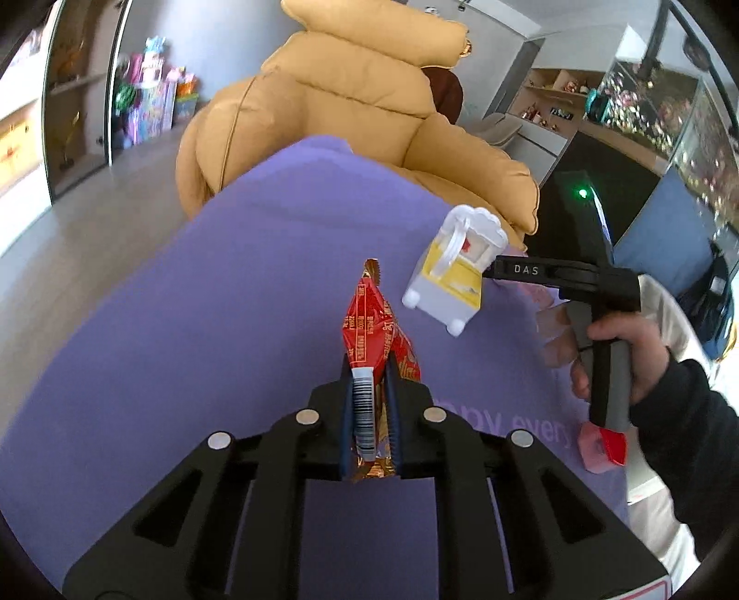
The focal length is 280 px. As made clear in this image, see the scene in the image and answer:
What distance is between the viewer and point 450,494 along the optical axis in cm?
4.6

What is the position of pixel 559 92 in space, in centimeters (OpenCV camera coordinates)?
(186.4, -197.7, 172.6)

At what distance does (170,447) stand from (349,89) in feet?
2.84

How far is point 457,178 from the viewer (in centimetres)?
63.2

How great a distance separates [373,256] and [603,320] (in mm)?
193

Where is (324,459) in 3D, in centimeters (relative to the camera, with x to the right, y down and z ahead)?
(-1.1, 4.0, 6.1)

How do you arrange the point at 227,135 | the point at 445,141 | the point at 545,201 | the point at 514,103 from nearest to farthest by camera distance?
the point at 227,135
the point at 445,141
the point at 545,201
the point at 514,103

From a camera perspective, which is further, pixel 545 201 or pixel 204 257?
pixel 545 201

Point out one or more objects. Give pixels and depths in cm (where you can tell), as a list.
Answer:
- tan armchair (360,120): 67.8 cm
- purple tablecloth (230,286): 15.9 cm
- red snack wrapper (377,341): 10.7 cm
- purple table (208,286): 15.2 cm
- yellow-and-white carton (455,273)

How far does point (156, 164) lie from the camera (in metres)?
1.08

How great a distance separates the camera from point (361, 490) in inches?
4.55

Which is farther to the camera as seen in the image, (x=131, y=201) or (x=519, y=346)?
(x=131, y=201)

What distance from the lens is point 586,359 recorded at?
0.575 ft

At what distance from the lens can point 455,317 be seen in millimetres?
213

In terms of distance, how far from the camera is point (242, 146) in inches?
11.49

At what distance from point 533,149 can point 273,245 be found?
279.0 centimetres

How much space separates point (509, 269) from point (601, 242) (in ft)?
0.26

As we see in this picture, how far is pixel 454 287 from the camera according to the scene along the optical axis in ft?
0.68
